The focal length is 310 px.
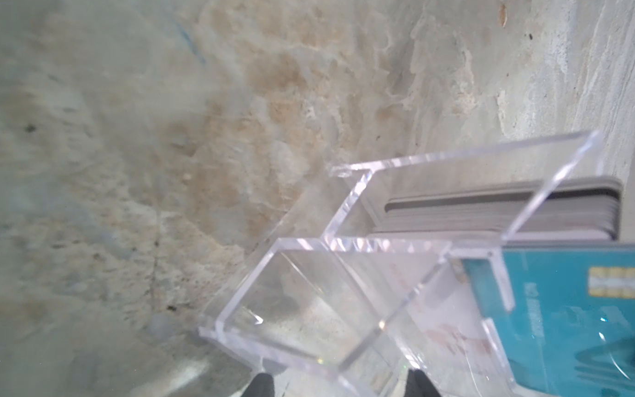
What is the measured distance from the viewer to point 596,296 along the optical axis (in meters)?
0.062

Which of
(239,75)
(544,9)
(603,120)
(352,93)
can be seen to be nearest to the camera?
(239,75)

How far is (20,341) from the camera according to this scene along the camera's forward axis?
0.066 m

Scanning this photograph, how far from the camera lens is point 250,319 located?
0.093 meters

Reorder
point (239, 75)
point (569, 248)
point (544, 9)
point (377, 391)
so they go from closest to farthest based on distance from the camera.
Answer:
1. point (569, 248)
2. point (239, 75)
3. point (377, 391)
4. point (544, 9)

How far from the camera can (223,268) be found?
0.286ft

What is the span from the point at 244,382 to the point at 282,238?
0.149ft

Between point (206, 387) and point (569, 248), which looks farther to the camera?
point (206, 387)

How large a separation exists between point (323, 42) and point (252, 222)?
5.3 centimetres

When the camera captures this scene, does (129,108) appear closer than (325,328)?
Yes

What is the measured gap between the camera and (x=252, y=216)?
8.9 centimetres

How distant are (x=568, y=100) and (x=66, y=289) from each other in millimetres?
278

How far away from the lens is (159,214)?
0.076 metres

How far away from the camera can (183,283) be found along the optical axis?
0.082m

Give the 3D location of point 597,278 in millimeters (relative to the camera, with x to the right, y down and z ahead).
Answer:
(58, 15, 59)

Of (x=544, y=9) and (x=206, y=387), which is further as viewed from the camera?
(x=544, y=9)

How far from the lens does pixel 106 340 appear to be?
0.075 m

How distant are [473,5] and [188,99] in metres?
0.121

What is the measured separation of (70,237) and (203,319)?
36 mm

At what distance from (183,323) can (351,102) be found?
0.078 metres

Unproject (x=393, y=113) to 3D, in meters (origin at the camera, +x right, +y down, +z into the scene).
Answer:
(0.028, -0.029, 0.112)

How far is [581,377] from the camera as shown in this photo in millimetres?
82

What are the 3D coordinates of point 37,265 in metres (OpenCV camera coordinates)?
(-0.056, 0.013, 0.066)
